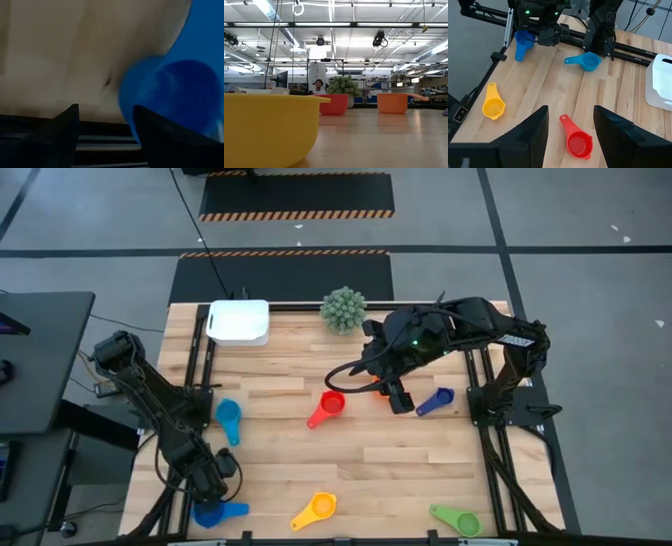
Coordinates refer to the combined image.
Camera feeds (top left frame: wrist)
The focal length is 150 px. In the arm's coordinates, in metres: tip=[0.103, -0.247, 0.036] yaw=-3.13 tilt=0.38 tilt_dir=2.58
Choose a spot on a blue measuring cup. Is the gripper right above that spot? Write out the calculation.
Blue measuring cup: pixel (178, 88)
Going straight down, the gripper lands at: (88, 78)
Offset right in the image ≈ 0.086 m
Offset up in the image ≈ -0.010 m
Image right, in the arm's axes = (cos(yaw), sin(yaw)) = (cos(-3.13), sin(-3.13)) = (-1.000, -0.012)
Image up, in the arm's axes = (-sin(yaw), cos(yaw)) = (0.012, -1.000)
Move = offset right · image right + offset up · image up = 0.086 · (-1.000, -0.012) + (-0.010) · (0.012, -1.000) = (-0.086, 0.009) m
New position = tip + move = (0.103, -0.247) + (-0.086, 0.009) = (0.017, -0.238) m
Length of the move = √((-0.086)² + 0.009²) = 0.086 m
Lined up (within 0.02 m)? 0.086 ≥ 0.02, so no
